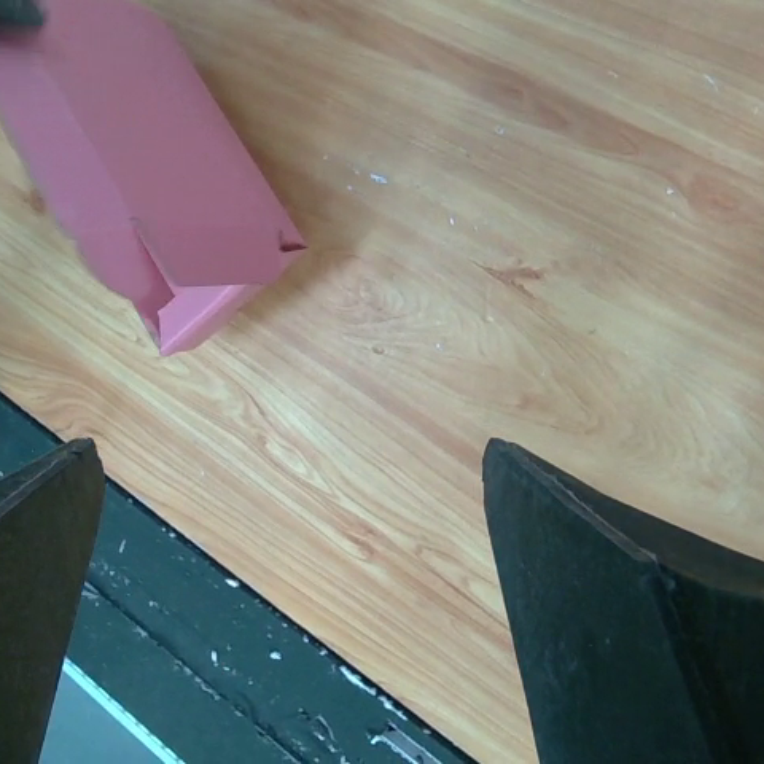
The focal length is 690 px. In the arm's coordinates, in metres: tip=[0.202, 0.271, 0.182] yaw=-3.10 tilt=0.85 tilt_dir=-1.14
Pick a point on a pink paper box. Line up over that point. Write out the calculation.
Pink paper box: at (145, 174)
Spot straight below the gripper: (436, 378)
Error right in the picture: about -0.080 m
Error up in the picture: about 0.079 m
Picture right, in the arm's axes = (cos(yaw), sin(yaw)) = (cos(-3.10), sin(-3.10)) = (-0.999, -0.042)
Picture up, in the arm's axes = (-sin(yaw), cos(yaw)) = (0.042, -0.999)
Move = error right * picture right + error up * picture up = -0.080 * (-0.999, -0.042) + 0.079 * (0.042, -0.999) = (0.083, -0.076) m
Target = tip + move = (0.202, 0.271) + (0.083, -0.076) = (0.285, 0.195) m
Distance to move = sqrt(0.083^2 + (-0.076)^2) = 0.113 m
Lined up to begin with (within 0.02 m)? 0.113 >= 0.02, so no
